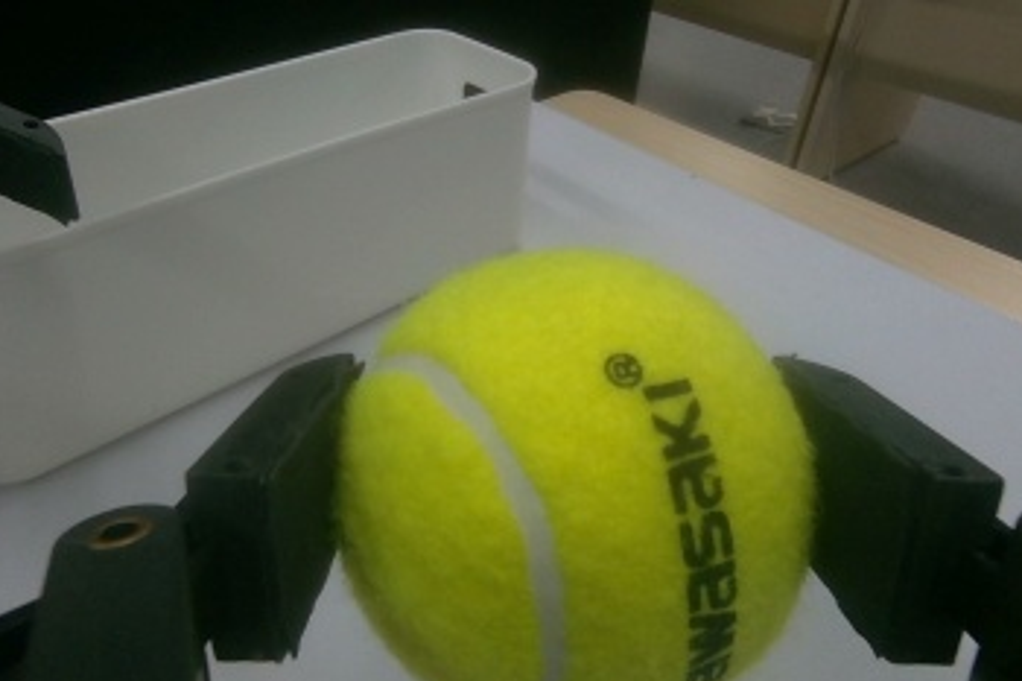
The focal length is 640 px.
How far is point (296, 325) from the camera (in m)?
0.277
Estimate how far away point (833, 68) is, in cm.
148.0
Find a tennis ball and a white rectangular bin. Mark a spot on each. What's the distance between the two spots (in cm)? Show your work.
Tennis ball: at (576, 477), depth: about 5.9 cm
White rectangular bin: at (296, 185), depth: about 24.0 cm
Offset in the image plane: about 11.3 cm
Depth offset = 24.0 - 5.9 = 18.1 cm
Total distance = sqrt(offset in the image plane^2 + depth offset^2) = sqrt(11.3^2 + 18.1^2) = 21.3 cm
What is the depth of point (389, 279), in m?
0.298
